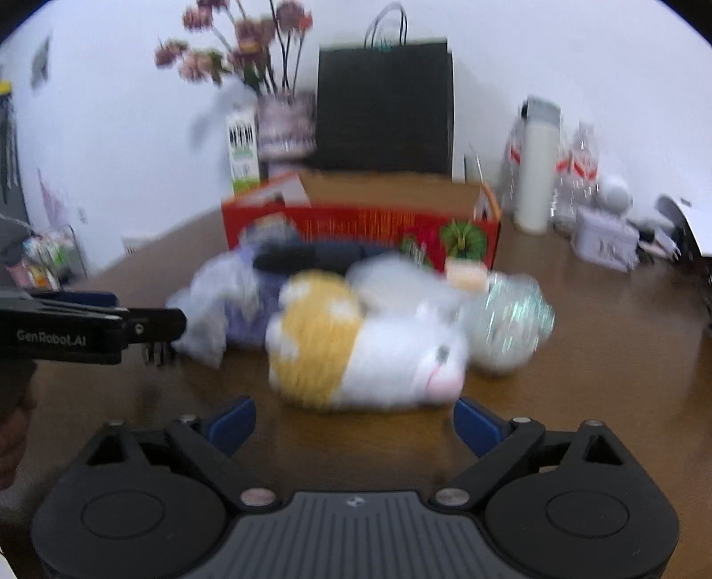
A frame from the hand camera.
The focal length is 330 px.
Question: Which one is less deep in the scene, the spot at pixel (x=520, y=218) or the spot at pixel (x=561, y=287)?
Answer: the spot at pixel (x=561, y=287)

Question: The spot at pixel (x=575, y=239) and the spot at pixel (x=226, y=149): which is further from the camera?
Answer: the spot at pixel (x=226, y=149)

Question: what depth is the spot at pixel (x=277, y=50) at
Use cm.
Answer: 45.8 centimetres

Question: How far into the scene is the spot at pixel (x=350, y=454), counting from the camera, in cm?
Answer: 17.1 centimetres

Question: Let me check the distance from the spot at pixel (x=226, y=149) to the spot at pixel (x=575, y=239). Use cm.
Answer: 82.7 centimetres

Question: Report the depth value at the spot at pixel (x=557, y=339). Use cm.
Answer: 25.0 centimetres

